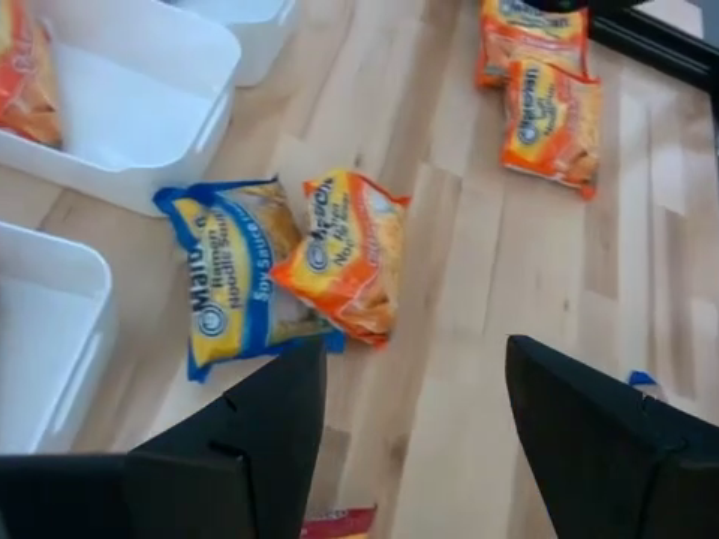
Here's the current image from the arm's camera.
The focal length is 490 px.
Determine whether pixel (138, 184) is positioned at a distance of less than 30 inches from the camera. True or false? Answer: true
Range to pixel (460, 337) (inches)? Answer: 15.9
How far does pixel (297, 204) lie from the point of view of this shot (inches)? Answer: 16.3
